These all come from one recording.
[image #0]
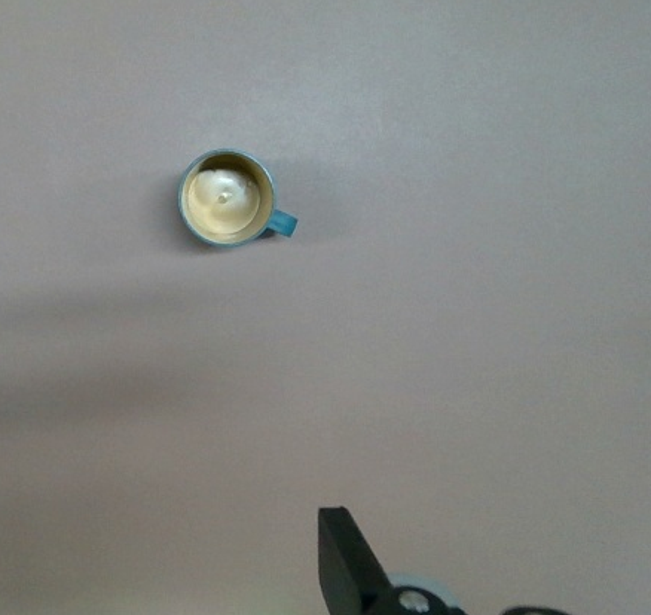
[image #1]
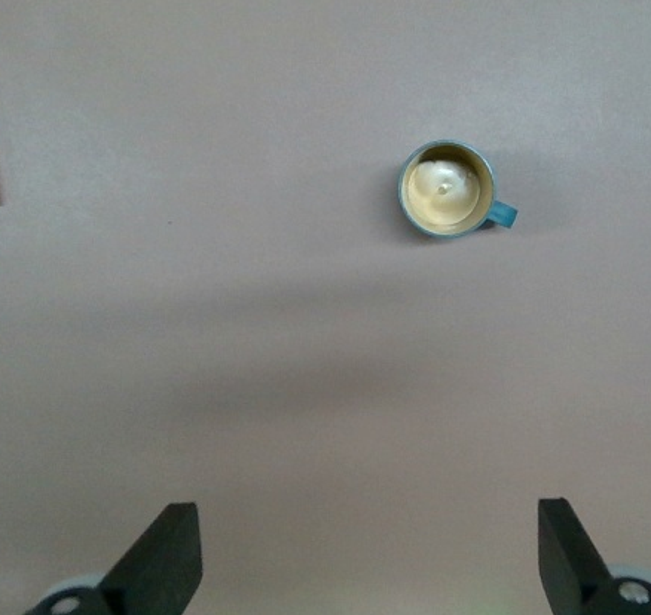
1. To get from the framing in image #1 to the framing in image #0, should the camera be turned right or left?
right
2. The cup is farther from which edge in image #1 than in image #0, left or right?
left
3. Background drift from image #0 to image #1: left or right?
right
